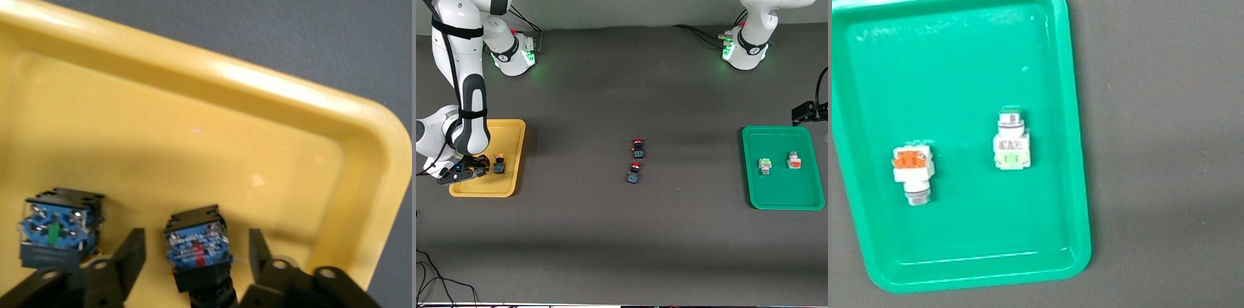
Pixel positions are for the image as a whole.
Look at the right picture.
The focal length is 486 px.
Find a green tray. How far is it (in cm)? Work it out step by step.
Pixel: (955, 34)
Opposite edges: (836, 152), (1080, 123)
Size in pixels = sqrt((1080 - 836)^2 + (152 - 123)^2) = 246 px
Physical size ≈ 26.5 cm
Distance from the camera = focal length * physical size / size in pixels = 486 * 26.5 / 246 = 52.4 cm
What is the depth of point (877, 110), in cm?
53.5
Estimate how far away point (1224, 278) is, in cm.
59.2
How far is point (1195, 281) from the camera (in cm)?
59.3
